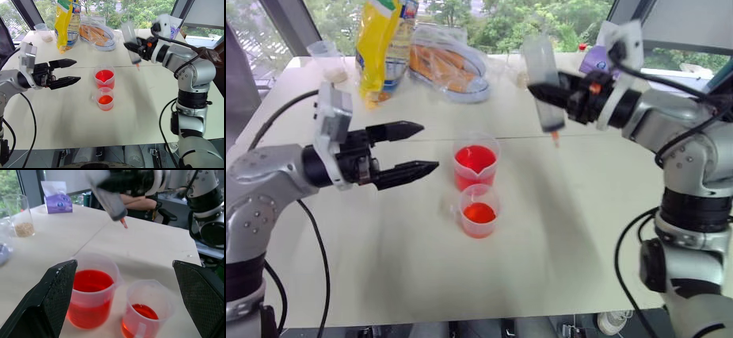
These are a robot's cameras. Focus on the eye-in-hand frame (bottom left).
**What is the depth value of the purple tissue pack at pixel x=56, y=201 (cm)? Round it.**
Around 63 centimetres.

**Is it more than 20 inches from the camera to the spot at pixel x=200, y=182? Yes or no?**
No.

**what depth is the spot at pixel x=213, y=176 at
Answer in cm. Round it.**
Around 24 centimetres.

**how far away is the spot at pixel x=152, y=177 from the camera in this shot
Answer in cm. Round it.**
Around 22 centimetres.

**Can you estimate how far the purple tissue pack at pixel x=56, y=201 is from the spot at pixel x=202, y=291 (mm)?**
Around 690 millimetres.

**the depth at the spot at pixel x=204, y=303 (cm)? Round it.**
Around 7 centimetres.

